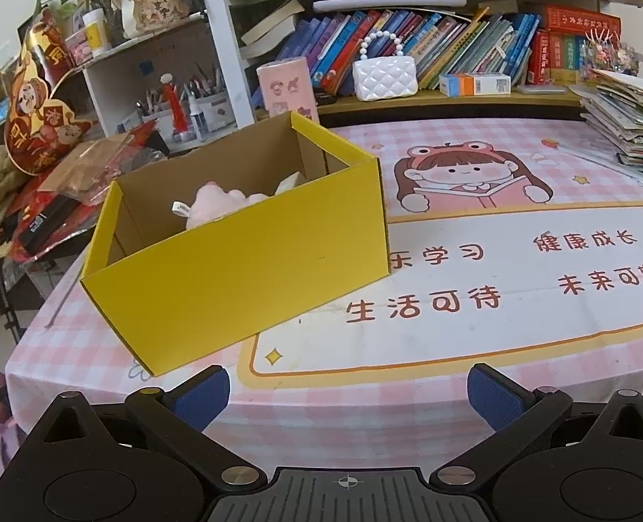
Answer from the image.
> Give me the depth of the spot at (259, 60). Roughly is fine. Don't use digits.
Seventy-two centimetres
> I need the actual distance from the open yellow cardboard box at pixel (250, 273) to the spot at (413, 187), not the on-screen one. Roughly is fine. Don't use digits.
Twenty-eight centimetres
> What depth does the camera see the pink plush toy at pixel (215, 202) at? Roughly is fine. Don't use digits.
Thirty-seven centimetres
